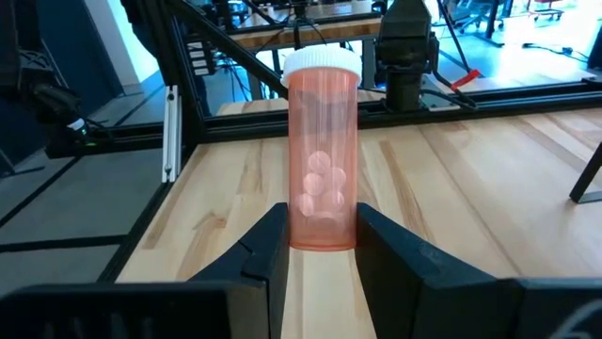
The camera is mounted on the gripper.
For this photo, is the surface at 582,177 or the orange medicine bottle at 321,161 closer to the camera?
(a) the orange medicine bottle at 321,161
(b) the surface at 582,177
(a) the orange medicine bottle at 321,161
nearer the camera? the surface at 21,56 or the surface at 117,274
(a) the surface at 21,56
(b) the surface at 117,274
(b) the surface at 117,274
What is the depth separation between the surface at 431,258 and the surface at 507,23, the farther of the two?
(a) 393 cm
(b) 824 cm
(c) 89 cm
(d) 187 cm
(a) 393 cm
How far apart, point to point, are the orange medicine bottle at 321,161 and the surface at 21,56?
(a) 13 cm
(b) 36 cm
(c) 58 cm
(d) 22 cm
(c) 58 cm
